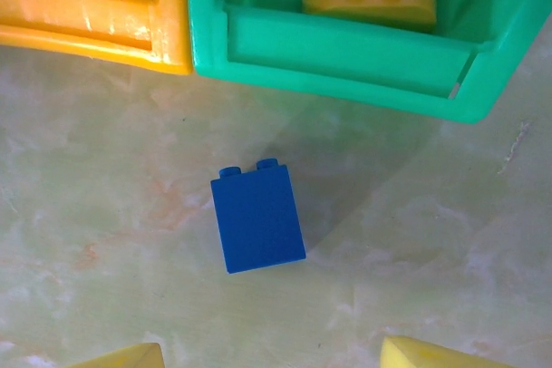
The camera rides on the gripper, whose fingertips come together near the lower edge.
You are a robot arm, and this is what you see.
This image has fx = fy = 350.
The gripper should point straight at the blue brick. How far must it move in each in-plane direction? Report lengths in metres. 0.004 metres to the left and 0.011 metres up
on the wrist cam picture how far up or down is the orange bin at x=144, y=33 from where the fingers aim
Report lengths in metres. 0.080 metres up
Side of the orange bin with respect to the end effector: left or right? left
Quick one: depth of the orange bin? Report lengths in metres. 0.143 metres
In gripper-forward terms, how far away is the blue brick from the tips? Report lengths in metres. 0.056 metres
